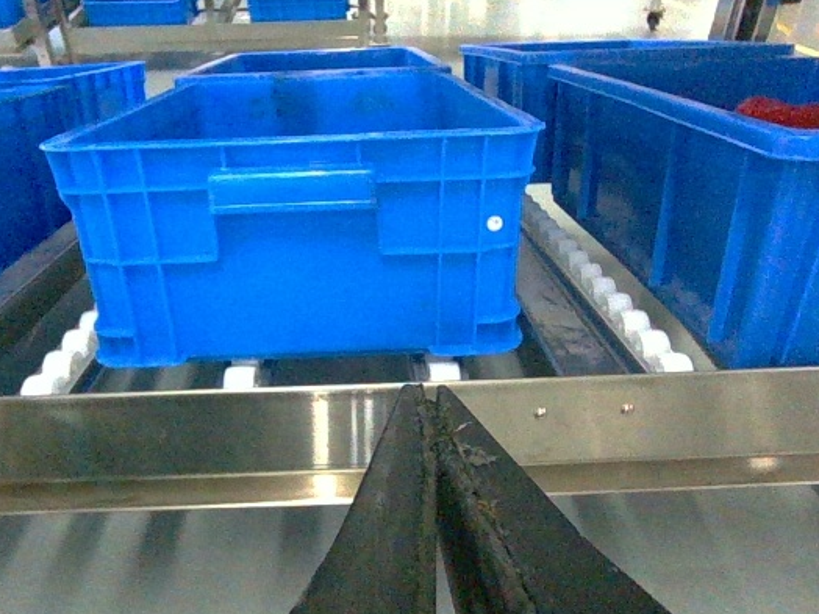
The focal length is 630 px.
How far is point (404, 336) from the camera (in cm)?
44.7
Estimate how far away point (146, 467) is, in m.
0.416
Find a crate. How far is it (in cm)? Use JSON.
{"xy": [330, 213], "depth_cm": 40.6}
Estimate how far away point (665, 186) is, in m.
0.511
